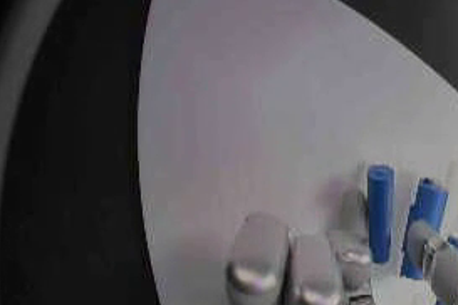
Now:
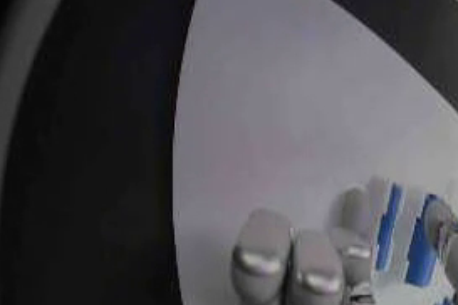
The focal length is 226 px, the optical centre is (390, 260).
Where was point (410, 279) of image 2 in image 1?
[408, 273]
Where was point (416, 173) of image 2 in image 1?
[415, 158]
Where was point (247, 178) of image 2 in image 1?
[231, 177]
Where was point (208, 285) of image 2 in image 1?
[199, 288]
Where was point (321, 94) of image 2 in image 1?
[305, 83]
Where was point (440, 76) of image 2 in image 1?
[439, 55]
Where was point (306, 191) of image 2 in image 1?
[294, 186]
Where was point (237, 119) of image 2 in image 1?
[216, 119]
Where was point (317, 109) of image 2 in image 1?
[302, 99]
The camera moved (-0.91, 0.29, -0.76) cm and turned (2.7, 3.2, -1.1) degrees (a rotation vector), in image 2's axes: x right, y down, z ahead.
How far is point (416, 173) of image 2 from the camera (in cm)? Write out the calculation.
In image 1: (415, 158)
Lens distortion: too large to triangulate
Estimated depth ≈ 17.0 cm
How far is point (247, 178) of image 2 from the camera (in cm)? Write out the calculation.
In image 1: (231, 177)
Lens distortion: too large to triangulate
Estimated depth ≈ 8.4 cm
